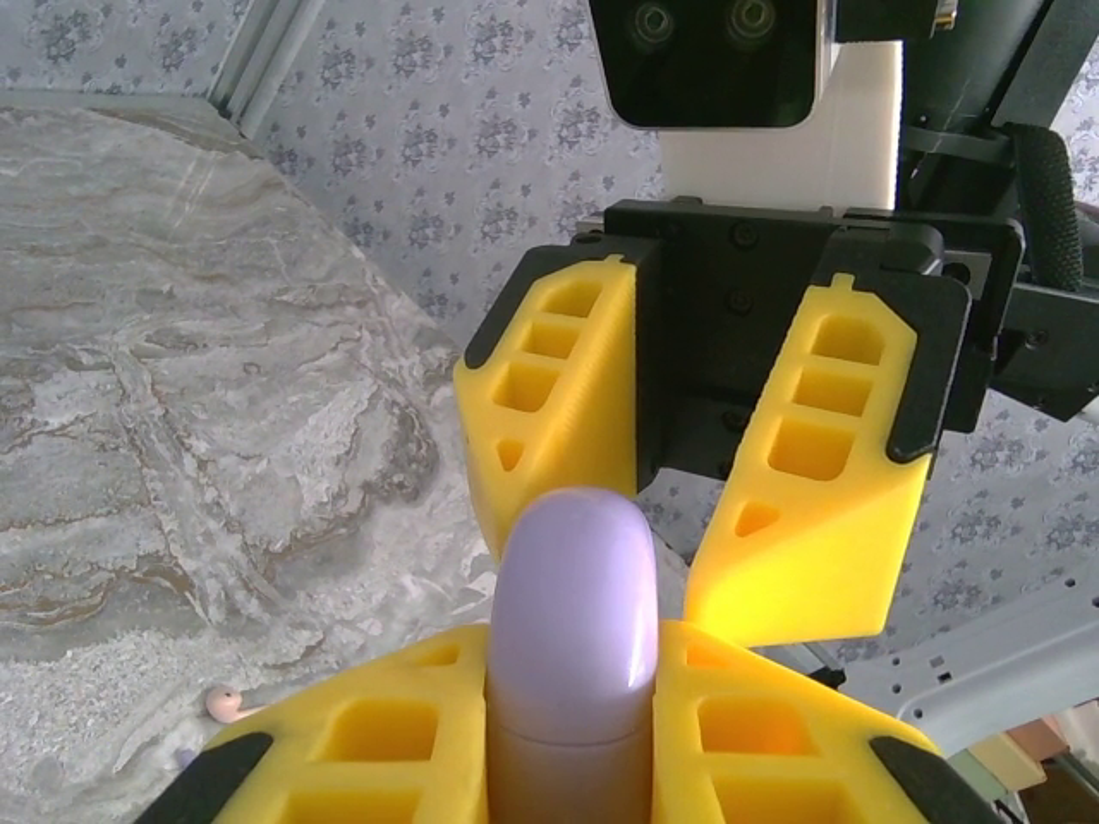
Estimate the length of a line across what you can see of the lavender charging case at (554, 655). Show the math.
Real size ≈ 1.8 cm
Edge pixels: (488, 655), (656, 655)
Size in pixels = 656 - 488 = 168 px
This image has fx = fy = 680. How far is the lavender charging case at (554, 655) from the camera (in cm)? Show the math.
Distance = focal length × real size / size in pixels = 680 × 1.8 / 168 = 7.3 cm
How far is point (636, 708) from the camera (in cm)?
7.1
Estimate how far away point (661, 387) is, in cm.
16.6
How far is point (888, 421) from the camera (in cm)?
9.9
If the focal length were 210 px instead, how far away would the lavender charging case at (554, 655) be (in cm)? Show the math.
Distance = focal length × real size / size in pixels = 210 × 1.8 / 168 = 2.2 cm
